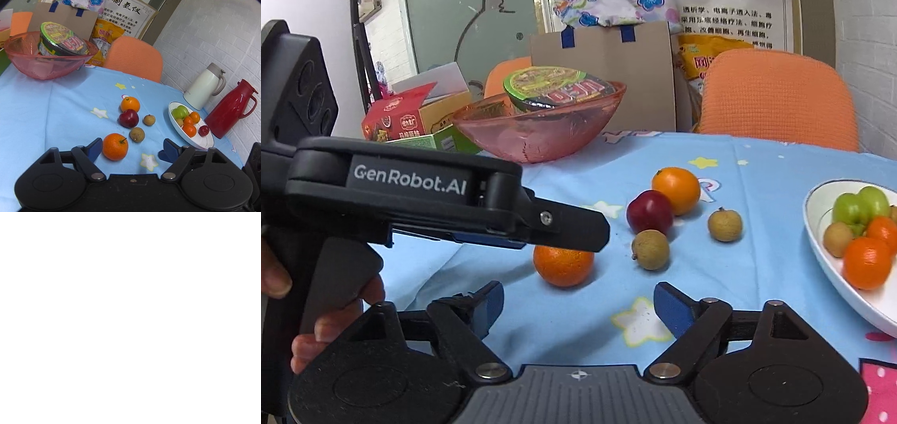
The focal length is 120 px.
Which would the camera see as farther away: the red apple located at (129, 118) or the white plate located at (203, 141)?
the white plate
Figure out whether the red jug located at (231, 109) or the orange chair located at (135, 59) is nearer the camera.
the red jug
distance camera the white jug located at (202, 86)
52.9 centimetres
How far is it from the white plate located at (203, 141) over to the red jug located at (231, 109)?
22.6 centimetres
